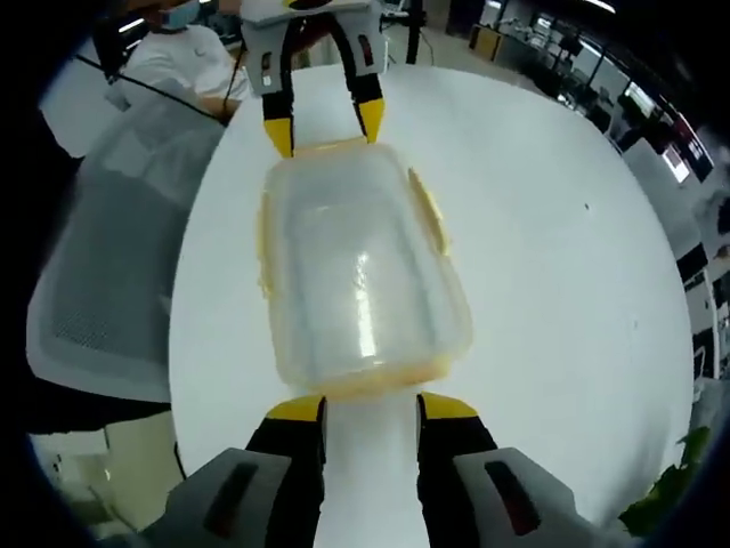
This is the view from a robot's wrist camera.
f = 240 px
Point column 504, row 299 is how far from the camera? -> 20.6 cm
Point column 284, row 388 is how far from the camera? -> 17.6 cm
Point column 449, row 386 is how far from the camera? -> 17.8 cm
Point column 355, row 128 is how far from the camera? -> 29.0 cm
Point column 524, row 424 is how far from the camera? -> 16.1 cm
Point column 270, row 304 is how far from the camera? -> 19.4 cm
